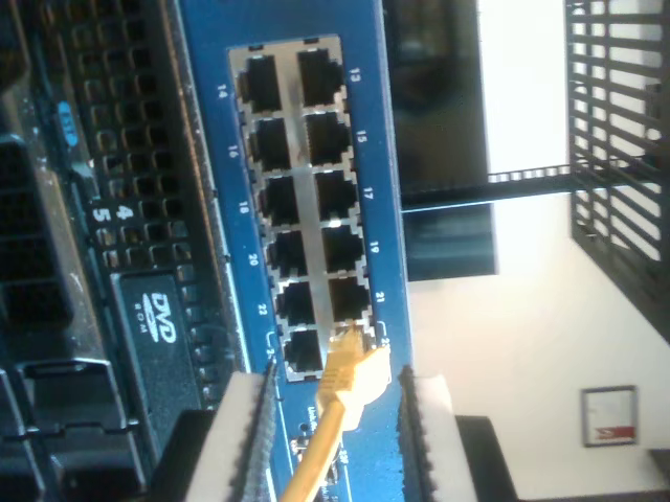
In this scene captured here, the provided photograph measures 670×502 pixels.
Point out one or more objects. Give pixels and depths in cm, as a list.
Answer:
- blue switch (366, 158): 15.2 cm

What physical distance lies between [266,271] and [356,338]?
0.029 m

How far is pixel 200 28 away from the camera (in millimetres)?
143

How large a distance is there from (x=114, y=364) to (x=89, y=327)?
0.042 feet

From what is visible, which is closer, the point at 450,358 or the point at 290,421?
the point at 290,421

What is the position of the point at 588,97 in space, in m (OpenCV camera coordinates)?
(0.188, -0.115, 0.491)

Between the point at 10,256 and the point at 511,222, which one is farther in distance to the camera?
the point at 511,222

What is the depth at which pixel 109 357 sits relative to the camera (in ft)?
0.525

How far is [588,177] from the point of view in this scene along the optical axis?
0.519 metres

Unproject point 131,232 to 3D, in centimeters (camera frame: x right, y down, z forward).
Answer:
(-4.9, -0.4, 15.0)

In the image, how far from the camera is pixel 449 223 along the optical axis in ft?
8.981

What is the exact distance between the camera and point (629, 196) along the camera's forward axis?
16.89 inches

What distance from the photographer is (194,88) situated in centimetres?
14.7

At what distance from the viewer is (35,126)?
0.458 ft

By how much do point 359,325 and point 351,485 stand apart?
51 millimetres

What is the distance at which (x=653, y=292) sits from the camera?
407mm

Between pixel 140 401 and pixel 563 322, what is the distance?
3.006 m

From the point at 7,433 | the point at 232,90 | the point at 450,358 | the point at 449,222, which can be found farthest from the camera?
the point at 450,358
